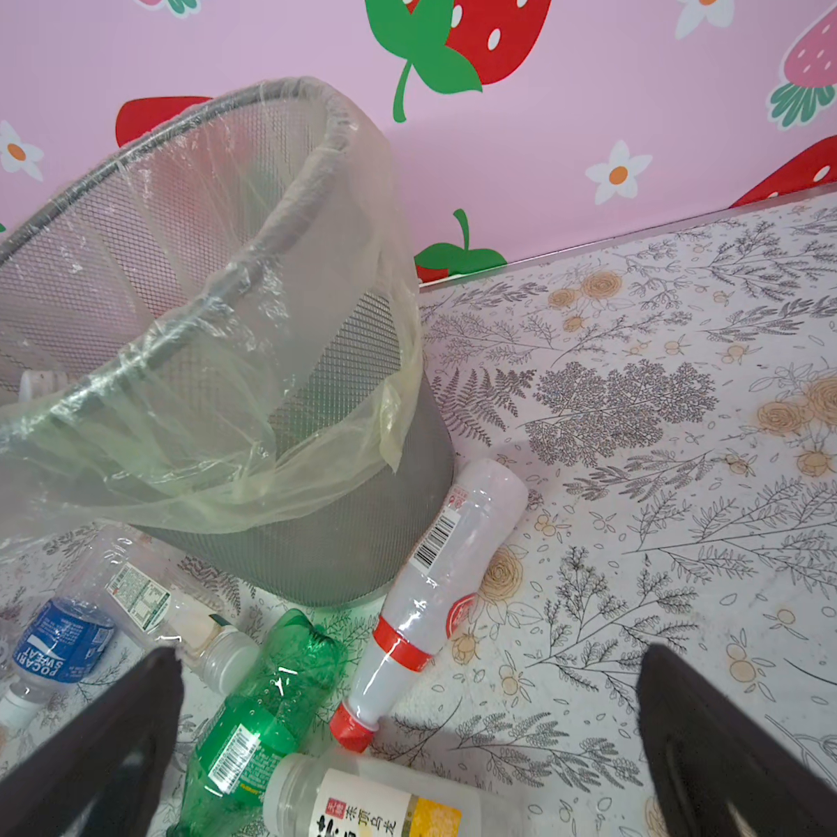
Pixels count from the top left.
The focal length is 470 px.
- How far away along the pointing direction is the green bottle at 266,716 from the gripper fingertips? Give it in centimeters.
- 13.1 cm
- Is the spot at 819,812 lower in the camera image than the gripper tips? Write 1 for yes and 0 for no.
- 1
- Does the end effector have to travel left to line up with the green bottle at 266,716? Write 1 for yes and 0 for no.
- 1
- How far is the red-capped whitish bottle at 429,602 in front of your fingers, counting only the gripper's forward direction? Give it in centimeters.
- 16.7 cm
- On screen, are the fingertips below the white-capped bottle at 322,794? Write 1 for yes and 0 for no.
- 0
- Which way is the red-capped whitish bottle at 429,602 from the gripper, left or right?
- right
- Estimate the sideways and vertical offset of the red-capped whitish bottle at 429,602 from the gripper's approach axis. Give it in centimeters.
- 1.6 cm to the right / 16.6 cm down
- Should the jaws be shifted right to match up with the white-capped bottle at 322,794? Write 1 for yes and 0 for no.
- 0
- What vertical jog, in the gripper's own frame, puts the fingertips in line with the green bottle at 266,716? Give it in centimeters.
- 22.3 cm down
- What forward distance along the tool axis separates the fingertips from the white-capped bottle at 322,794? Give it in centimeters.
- 8.6 cm
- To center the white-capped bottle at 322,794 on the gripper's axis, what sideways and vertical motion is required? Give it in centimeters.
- 4.8 cm to the left / 21.9 cm down
